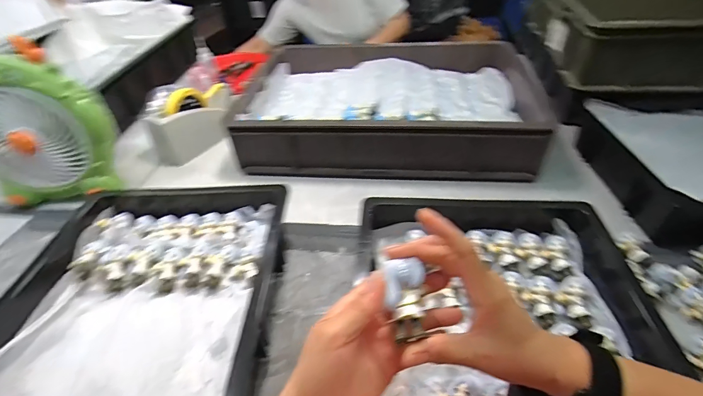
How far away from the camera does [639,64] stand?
1.801 feet

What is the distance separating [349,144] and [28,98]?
494 millimetres

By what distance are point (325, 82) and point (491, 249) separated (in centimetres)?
52.6

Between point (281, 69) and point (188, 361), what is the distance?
0.67 metres

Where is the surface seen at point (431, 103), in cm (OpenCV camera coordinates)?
(15.7, -18.6, 70.5)

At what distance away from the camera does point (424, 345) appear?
0.825 ft

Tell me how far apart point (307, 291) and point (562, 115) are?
599 mm

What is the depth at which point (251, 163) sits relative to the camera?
66.6 centimetres

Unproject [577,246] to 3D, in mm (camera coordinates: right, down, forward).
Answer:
(285, 61, 454)

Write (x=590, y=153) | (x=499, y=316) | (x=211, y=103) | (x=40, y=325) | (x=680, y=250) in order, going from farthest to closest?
(x=211, y=103) > (x=590, y=153) > (x=680, y=250) > (x=40, y=325) > (x=499, y=316)

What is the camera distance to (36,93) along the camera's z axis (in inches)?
20.87

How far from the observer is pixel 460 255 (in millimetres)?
263

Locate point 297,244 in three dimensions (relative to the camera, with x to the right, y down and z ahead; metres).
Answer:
(-0.082, 0.071, 0.540)

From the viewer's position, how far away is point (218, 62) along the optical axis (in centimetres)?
100.1

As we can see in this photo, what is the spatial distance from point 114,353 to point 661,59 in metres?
0.81

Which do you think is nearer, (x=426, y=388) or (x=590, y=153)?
(x=426, y=388)

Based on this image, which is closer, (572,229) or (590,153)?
(572,229)

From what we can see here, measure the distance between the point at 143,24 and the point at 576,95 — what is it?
1049 millimetres

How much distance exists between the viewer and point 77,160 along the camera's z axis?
0.59m

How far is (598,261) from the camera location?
16.84 inches

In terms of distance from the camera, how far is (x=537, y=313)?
0.41 meters

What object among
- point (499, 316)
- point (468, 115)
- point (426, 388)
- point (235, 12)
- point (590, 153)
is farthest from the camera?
point (235, 12)

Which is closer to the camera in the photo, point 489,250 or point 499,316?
point 499,316
